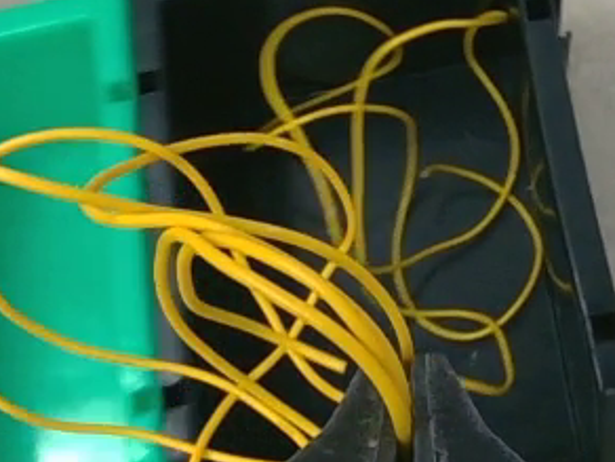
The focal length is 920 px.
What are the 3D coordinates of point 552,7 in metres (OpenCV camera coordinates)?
(0.068, -0.061, 0.248)

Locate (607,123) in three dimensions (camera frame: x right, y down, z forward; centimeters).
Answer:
(10.6, -3.8, 31.5)

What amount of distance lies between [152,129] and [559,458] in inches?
6.17

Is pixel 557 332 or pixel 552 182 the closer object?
pixel 552 182

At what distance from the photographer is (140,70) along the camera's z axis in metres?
0.270

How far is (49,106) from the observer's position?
12.68 inches

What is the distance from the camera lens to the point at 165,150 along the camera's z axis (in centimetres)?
25.8

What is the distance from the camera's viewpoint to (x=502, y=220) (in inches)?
12.13

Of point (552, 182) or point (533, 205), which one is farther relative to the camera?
point (533, 205)

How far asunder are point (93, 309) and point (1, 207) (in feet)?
0.181

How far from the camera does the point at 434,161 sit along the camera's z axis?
0.318 m

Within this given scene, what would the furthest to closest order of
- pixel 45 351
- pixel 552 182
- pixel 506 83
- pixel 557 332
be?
1. pixel 45 351
2. pixel 506 83
3. pixel 557 332
4. pixel 552 182

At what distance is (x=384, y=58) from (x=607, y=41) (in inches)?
3.31

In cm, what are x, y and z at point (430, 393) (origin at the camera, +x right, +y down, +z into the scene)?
(1.7, 2.2, 12.0)

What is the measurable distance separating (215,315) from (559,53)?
117mm

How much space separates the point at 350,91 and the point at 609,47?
95 mm

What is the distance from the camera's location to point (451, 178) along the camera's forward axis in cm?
31.5

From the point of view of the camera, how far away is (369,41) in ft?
0.977

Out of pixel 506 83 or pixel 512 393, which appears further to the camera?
pixel 506 83

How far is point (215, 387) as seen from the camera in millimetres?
245

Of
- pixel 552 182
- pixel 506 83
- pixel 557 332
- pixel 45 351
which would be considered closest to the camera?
pixel 552 182

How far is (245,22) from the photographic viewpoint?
28.3cm

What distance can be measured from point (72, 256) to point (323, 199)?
3.81 inches
